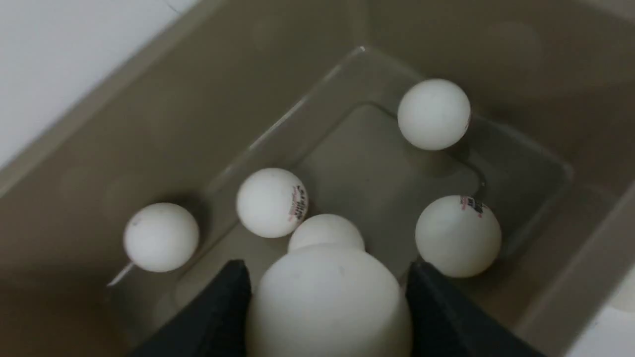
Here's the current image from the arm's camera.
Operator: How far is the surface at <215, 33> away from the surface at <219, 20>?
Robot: ~0.3 inches
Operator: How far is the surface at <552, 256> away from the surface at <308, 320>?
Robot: ~4.8 inches
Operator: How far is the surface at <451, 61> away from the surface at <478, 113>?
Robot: ~1.5 inches
